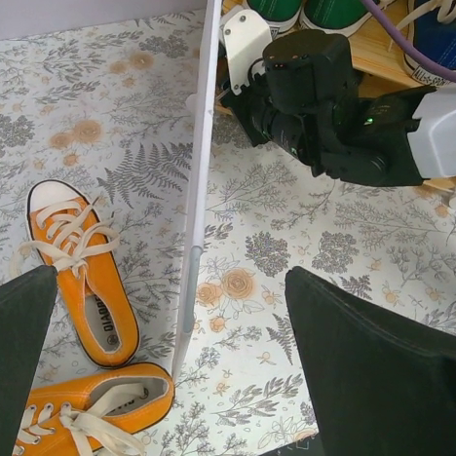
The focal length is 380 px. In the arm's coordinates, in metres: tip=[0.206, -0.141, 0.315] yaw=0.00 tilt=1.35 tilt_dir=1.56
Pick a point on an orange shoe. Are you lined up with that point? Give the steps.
Orange shoe: at (69, 236)
Where the gripper would land if lowered straight down: (160, 364)
Offset right in the picture ≈ -0.104 m
Offset up in the picture ≈ 0.134 m
Picture right, in the arm's axes = (cos(yaw), sin(yaw)) = (cos(0.00), sin(0.00)) = (1.000, 0.000)
Picture up, in the arm's axes = (-sin(yaw), cos(yaw)) = (0.000, 1.000)
Move = offset right × picture right + offset up × picture up = -0.104 × (1.000, 0.000) + 0.134 × (0.000, 1.000) = (-0.104, 0.134) m
Goal = tip + move = (0.206, -0.141) + (-0.104, 0.134) = (0.102, -0.007) m
Length of the move = √((-0.104)² + 0.134²) = 0.170 m
Lined up (within 0.02 m)? 0.170 ≥ 0.02, so no
